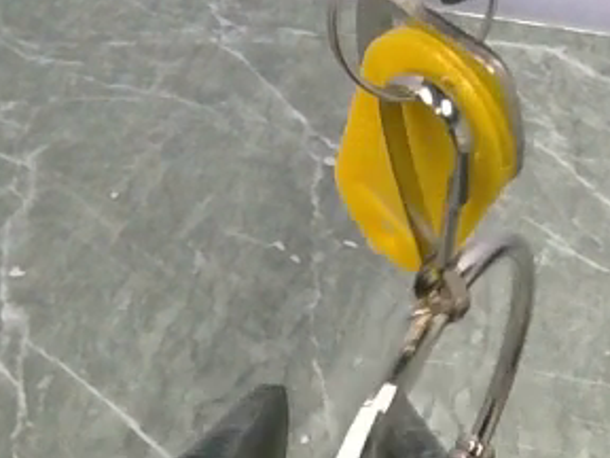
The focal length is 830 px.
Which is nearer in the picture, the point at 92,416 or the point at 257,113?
the point at 92,416

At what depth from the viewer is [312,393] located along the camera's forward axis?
390 millimetres

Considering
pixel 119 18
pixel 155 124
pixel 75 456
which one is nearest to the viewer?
pixel 75 456

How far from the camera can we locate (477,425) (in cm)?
35.6

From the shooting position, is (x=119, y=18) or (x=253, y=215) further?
(x=119, y=18)

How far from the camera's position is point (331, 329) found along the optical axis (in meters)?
0.419

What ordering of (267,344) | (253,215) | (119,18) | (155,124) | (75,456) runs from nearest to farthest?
(75,456) → (267,344) → (253,215) → (155,124) → (119,18)

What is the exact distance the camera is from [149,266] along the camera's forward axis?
468 mm

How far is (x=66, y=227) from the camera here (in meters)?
0.499

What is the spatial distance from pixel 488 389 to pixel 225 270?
161mm

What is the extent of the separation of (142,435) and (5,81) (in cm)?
34.5

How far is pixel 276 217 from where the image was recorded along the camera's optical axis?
48.8cm

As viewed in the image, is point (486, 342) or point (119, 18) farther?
point (119, 18)

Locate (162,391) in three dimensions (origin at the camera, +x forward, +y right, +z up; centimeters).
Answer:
(40.2, -6.9, -7.9)

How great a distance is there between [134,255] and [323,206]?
111 millimetres

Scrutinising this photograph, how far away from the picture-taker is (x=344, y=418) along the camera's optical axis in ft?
0.401

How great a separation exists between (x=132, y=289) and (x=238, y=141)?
0.449 feet

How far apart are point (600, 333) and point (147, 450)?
0.224 meters

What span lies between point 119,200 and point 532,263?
0.248 meters

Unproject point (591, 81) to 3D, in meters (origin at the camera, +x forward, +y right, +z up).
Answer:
(0.556, 0.193, 0.098)

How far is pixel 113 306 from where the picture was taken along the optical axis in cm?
44.8

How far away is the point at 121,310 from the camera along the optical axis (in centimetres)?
44.5

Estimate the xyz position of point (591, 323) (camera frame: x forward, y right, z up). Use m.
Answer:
(0.404, 0.144, -0.047)
